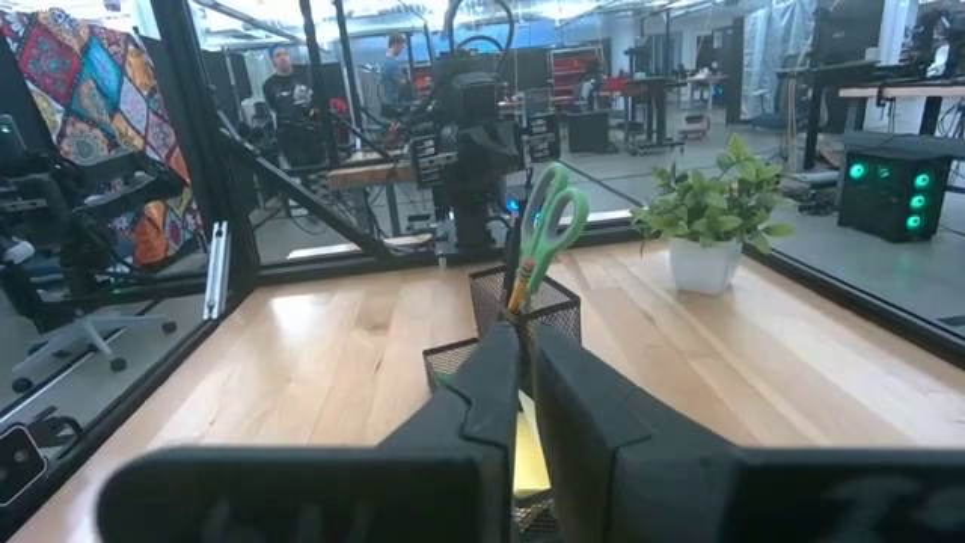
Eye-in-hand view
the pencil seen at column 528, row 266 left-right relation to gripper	Right
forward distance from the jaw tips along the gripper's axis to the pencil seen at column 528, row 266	0.28 metres
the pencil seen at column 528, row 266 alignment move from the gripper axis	Right: 0.03 metres, down: 0.08 metres
